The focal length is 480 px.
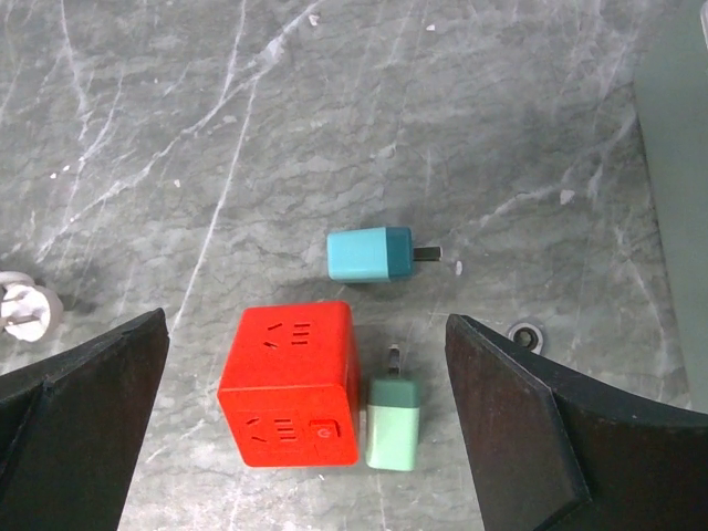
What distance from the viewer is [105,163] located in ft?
1.04

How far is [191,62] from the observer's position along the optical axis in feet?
1.05

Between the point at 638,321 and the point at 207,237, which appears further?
the point at 207,237

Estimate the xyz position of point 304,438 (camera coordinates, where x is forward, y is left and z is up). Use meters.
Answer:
(0.226, 0.024, -0.082)

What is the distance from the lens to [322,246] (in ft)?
0.98

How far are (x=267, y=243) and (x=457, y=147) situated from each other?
131 mm

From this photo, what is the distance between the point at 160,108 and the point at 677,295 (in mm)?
331

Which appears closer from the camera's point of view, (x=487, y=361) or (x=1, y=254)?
(x=487, y=361)

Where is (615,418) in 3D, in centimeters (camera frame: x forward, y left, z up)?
(6.7, -3.5, -2.1)

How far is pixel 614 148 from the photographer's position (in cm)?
28.7

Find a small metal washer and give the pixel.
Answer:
(523, 333)

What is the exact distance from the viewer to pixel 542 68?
29.7 centimetres

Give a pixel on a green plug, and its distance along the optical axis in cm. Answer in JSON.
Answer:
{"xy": [392, 424], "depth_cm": 24.3}

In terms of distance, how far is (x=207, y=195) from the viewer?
30.8 centimetres

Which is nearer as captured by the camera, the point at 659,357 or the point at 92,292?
the point at 659,357

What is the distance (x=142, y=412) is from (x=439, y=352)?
7.47 inches

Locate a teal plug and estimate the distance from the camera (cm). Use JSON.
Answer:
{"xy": [368, 254], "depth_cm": 25.3}

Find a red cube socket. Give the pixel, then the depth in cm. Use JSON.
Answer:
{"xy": [292, 382], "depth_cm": 21.2}

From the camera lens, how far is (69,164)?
0.32m

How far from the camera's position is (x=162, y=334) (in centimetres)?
14.7

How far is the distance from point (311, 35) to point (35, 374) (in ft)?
0.93
